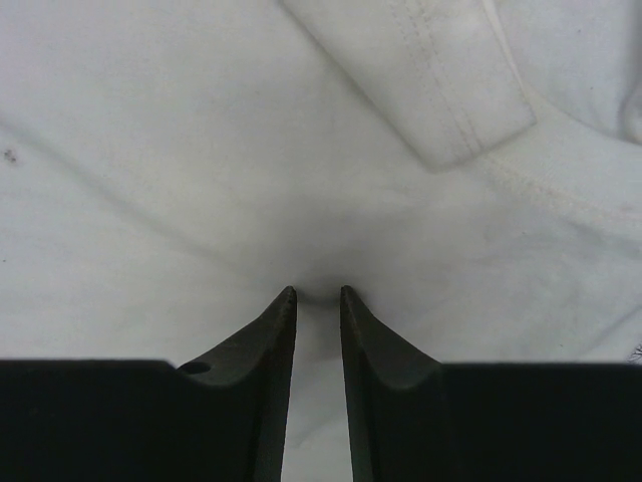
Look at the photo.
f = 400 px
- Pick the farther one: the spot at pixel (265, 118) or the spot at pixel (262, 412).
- Probably the spot at pixel (265, 118).
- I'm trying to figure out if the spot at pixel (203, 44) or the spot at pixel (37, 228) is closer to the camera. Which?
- It's the spot at pixel (203, 44).
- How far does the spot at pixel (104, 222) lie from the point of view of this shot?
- Approximately 15.3 cm.
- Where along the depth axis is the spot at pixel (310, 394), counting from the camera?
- It's about 17.3 cm away.
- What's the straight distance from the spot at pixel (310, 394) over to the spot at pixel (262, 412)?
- Looks like 10.8 cm.
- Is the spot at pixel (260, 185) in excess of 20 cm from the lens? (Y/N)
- N
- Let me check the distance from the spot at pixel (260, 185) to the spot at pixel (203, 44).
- I'd say 4.8 cm.
